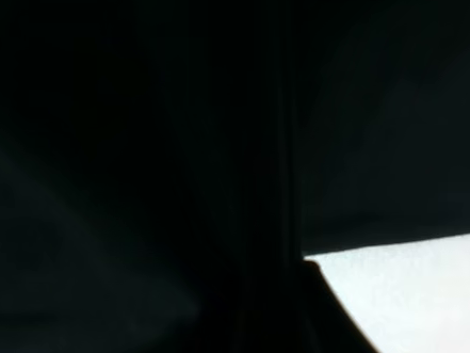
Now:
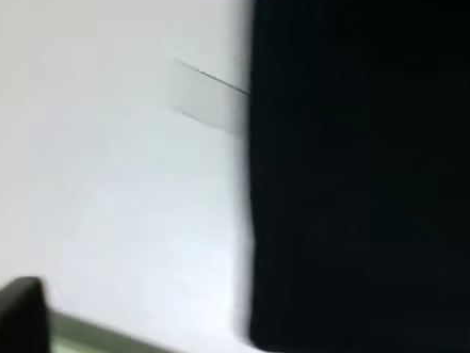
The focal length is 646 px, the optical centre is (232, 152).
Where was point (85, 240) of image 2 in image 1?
out of view
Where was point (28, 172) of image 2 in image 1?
out of view
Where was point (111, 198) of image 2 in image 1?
out of view
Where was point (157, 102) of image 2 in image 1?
out of view
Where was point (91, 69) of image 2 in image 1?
out of view
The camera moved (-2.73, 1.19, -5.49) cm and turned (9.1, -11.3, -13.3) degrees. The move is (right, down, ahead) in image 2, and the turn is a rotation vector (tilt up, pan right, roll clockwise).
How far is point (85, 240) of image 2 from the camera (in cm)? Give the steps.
Same point in image 1: out of view, so can't triangulate
Estimated depth ~ 27.1 cm
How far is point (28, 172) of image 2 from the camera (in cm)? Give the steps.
Same point in image 1: out of view, so can't triangulate
Estimated depth ~ 26.7 cm
